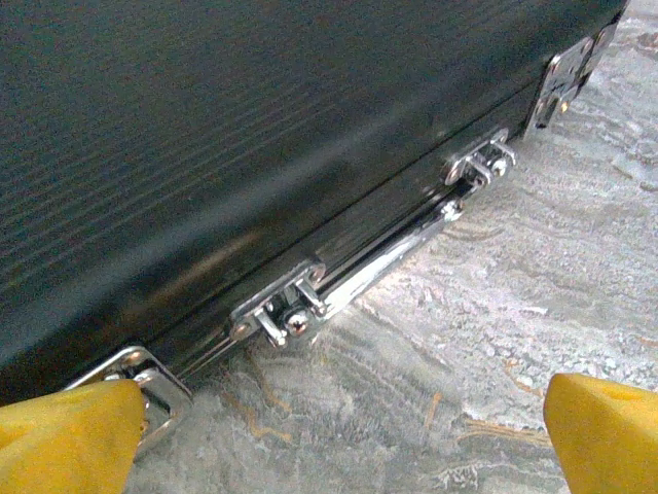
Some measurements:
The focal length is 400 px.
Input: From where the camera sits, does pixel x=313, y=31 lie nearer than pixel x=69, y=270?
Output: no
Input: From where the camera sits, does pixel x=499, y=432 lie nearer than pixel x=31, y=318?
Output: no
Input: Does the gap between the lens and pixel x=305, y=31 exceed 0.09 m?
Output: yes
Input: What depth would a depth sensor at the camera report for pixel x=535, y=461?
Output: The depth is 0.126 m.
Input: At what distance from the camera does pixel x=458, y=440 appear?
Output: Close to 0.130 m.
